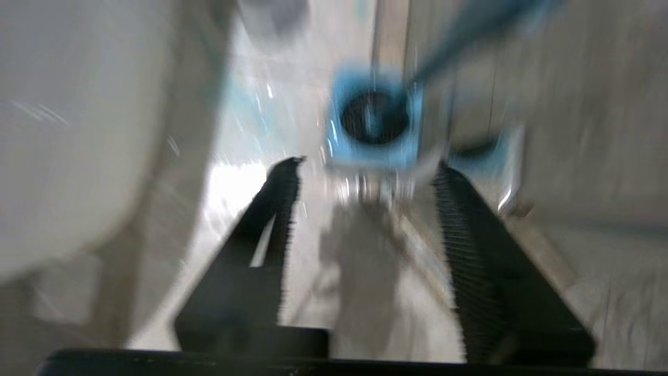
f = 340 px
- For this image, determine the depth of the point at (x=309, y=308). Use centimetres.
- 52.3 cm.
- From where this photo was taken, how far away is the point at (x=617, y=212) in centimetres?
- 59.0 cm.
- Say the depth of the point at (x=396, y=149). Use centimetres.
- 39.5 cm.
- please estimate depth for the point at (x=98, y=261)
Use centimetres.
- 49.6 cm.
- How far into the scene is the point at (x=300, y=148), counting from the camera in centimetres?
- 54.1 cm.
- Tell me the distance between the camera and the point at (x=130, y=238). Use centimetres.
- 50.2 cm.
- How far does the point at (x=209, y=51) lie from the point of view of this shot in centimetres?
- 52.9 cm.
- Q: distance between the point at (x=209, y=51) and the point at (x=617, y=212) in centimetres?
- 74.0 cm.
